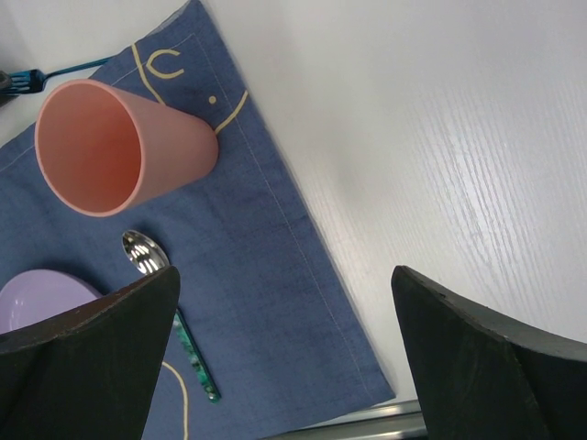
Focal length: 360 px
> If this picture were projected onto a translucent screen, which side would the cup be on for someone watching from behind it: right or left?
right
> Which way should the cup slide to reach the farther side edge of the photo, right or left?
right
